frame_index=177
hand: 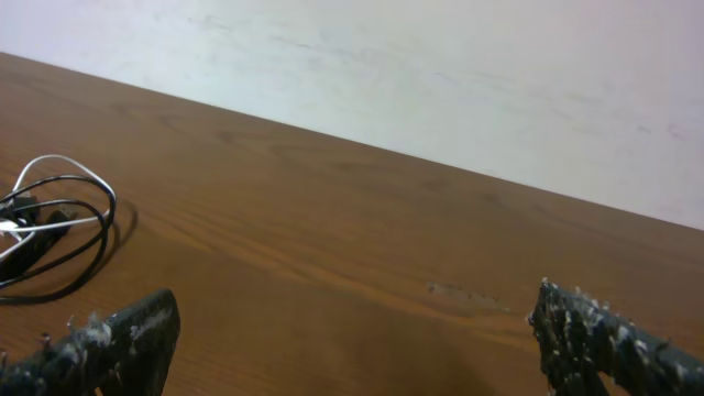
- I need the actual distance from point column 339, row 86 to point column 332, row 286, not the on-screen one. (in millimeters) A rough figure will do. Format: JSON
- {"estimate_mm": 351}
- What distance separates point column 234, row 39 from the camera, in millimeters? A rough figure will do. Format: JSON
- {"estimate_mm": 577}
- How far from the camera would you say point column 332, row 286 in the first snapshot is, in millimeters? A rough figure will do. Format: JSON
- {"estimate_mm": 327}
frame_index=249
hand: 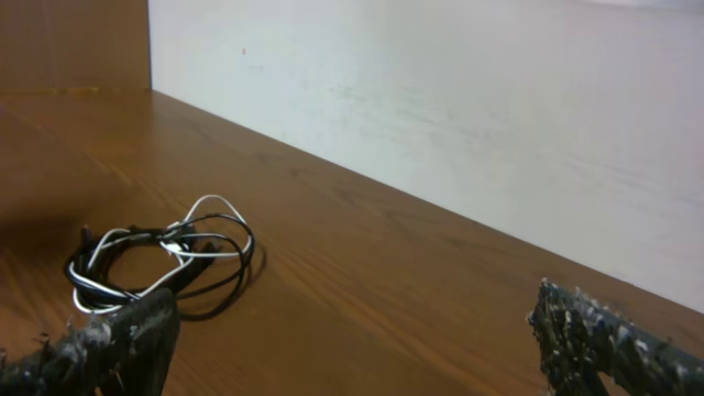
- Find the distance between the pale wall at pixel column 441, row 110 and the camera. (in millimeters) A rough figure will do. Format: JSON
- {"estimate_mm": 577}
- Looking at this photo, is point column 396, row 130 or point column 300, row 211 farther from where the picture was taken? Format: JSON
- {"estimate": "point column 396, row 130"}
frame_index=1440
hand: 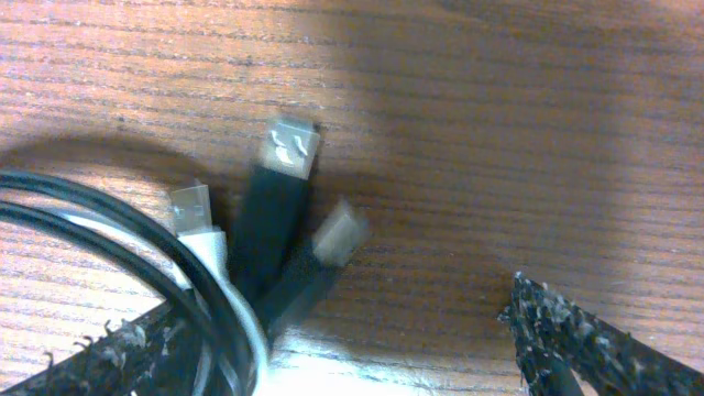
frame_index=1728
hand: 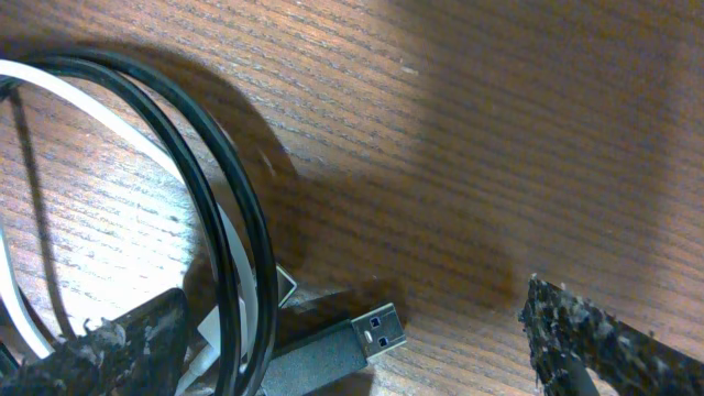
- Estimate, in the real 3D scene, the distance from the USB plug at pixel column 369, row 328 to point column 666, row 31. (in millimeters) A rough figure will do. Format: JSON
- {"estimate_mm": 109}
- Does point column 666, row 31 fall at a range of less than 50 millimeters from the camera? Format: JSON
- {"estimate": false}
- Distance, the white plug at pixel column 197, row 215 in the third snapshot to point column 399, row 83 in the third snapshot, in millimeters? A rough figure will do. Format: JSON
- {"estimate_mm": 64}
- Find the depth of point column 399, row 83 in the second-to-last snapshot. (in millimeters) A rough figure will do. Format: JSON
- {"estimate_mm": 93}
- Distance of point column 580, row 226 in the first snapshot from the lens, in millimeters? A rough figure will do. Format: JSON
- {"estimate_mm": 485}
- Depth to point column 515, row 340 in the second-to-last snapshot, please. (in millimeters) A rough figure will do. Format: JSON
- {"estimate_mm": 96}
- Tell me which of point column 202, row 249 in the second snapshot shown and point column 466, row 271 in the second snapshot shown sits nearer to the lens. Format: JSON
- {"estimate": "point column 202, row 249 in the second snapshot shown"}
